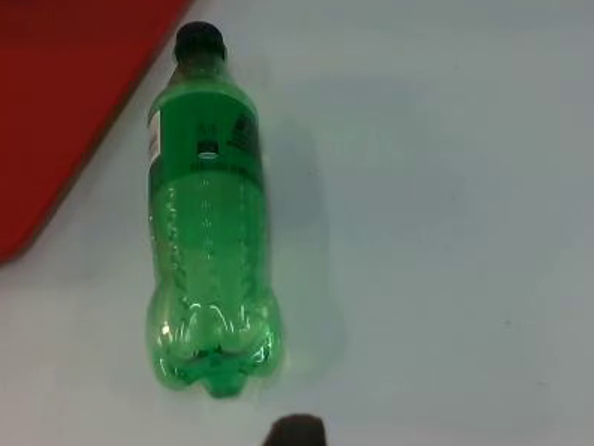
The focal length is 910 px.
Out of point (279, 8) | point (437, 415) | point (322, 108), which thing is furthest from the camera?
point (279, 8)

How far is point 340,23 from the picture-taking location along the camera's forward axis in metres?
0.619

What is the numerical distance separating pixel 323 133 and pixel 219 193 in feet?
0.400

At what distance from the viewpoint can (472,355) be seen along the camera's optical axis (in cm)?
44.2

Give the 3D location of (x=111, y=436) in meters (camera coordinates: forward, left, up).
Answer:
(0.432, 0.085, -0.099)

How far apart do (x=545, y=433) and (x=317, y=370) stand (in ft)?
0.365

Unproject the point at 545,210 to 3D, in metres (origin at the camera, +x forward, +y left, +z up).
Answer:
(0.498, -0.138, 0.007)

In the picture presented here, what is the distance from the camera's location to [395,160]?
0.532 meters

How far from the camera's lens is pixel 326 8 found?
24.78 inches

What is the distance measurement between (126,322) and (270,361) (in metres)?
0.084

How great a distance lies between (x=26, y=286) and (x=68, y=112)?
0.422ft

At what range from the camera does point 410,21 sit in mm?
614

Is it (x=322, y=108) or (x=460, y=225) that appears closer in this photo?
(x=460, y=225)

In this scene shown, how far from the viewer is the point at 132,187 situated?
0.534 meters

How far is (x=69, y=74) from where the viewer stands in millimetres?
597

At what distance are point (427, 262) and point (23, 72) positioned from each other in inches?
11.63

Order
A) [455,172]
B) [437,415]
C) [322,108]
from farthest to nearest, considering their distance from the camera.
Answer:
1. [322,108]
2. [455,172]
3. [437,415]

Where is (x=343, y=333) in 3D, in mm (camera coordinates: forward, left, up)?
(458, -23, -55)

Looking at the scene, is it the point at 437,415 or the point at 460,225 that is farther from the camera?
the point at 460,225

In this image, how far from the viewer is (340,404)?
1.415 feet

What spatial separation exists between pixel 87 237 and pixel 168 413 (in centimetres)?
12.4

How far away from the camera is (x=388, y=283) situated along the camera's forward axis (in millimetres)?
475

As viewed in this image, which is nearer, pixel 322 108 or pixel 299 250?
pixel 299 250
